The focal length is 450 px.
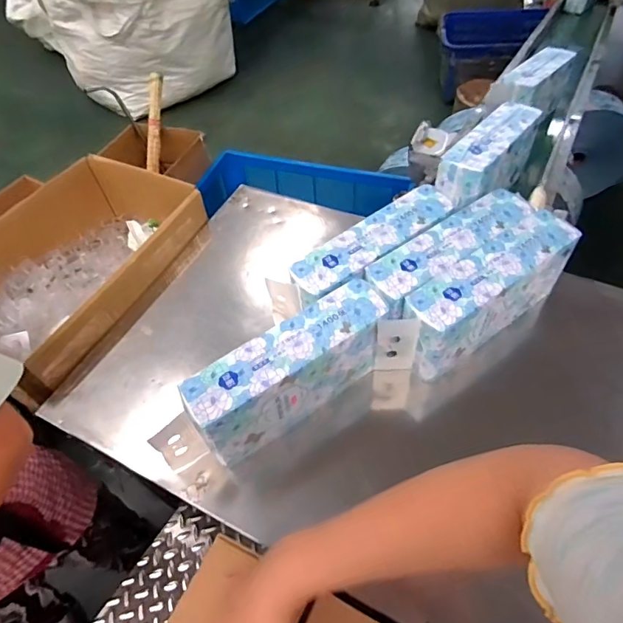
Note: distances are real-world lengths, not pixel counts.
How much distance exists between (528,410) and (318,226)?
604 millimetres

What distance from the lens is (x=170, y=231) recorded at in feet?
3.379

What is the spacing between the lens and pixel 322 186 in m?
1.854

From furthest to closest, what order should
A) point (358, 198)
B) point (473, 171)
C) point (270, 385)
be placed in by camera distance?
1. point (358, 198)
2. point (473, 171)
3. point (270, 385)

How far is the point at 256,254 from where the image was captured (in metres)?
1.082

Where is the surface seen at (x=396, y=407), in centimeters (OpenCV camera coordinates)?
(17.4, 19.5, 93.3)

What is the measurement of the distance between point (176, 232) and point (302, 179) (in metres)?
0.943

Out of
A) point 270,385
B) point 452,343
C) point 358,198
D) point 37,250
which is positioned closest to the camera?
point 270,385

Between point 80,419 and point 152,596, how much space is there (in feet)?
1.324

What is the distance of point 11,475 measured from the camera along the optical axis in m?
0.606

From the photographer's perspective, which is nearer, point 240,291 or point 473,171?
point 473,171

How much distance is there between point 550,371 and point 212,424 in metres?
0.637

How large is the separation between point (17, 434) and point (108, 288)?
0.383 m

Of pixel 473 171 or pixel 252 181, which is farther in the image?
pixel 252 181

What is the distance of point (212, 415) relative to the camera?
0.633 metres

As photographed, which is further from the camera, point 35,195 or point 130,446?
point 35,195

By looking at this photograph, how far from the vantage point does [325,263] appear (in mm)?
798

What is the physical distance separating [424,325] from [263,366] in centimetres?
26.0

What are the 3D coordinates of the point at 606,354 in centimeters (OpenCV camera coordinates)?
(54.6, 7.9, 84.6)

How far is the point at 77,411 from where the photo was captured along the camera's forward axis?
0.833 meters

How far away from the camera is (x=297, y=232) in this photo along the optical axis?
3.590 feet

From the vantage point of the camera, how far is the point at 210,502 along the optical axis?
725mm

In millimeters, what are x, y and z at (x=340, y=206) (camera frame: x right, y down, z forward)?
(120, -437, 1875)
